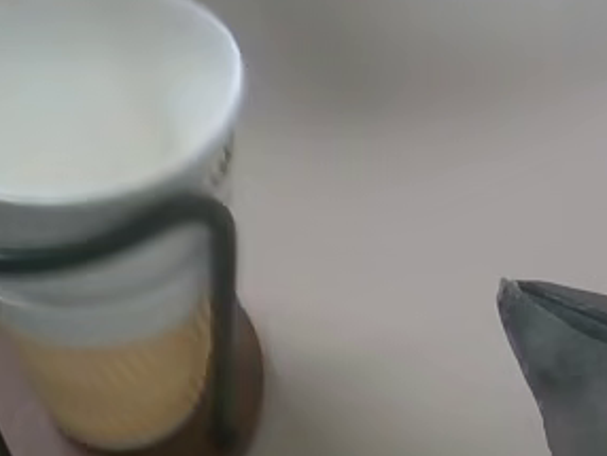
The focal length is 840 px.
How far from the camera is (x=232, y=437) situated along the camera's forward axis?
0.27m

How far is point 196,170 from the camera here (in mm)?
172

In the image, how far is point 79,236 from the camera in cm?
16.6

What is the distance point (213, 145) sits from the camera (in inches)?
6.90

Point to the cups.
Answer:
[77,187]

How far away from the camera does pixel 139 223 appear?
0.551 feet

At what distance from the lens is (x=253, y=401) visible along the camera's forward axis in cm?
28.2

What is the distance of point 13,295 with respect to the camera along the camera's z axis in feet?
0.60
